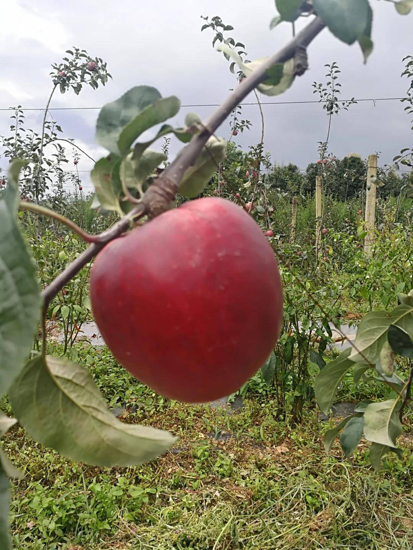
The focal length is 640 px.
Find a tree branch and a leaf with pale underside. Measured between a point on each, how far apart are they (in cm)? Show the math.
Tree branch: at (184, 160), depth ≈ 25.4 cm
Leaf with pale underside: at (78, 416), depth ≈ 26.5 cm
Gap in the image plane ≈ 11.3 cm
Depth gap = 26.5 - 25.4 = 1.1 cm
Straight-line distance = √(gap in the image plane² + depth gap²) = √(11.3² + 1.1²) = 11.4 cm
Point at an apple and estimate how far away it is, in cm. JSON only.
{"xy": [189, 299], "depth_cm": 24.0}
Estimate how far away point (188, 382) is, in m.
0.254
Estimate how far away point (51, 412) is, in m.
0.266
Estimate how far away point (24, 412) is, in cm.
26.2
